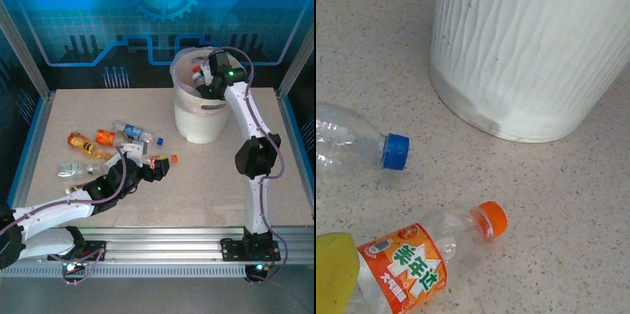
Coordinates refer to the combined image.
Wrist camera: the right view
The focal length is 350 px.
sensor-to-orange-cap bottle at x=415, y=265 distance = 0.223 m.
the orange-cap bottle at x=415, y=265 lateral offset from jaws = 0.072 m left.
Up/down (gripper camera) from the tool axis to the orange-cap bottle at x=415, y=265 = Down.
